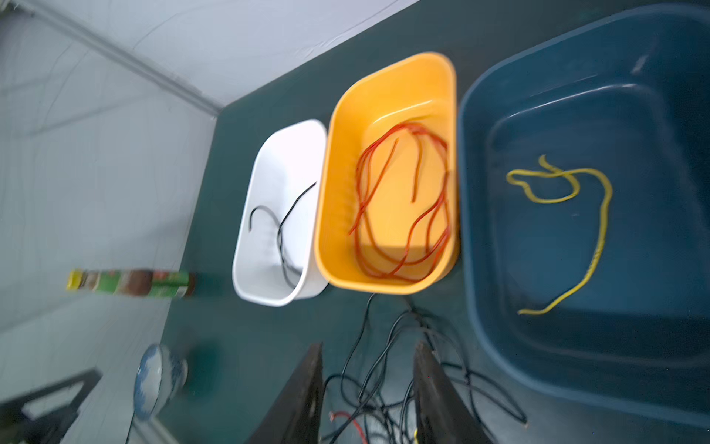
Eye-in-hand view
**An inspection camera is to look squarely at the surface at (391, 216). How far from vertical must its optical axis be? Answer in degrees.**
2

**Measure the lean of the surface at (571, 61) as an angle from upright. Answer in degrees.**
9

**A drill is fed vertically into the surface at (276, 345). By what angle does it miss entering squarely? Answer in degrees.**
0

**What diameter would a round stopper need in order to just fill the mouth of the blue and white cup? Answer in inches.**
4.3

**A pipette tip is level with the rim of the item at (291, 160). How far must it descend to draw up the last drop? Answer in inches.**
2.5

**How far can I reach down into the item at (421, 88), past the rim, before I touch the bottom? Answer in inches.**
2.5

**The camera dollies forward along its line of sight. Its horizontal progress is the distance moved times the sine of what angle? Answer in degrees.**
39

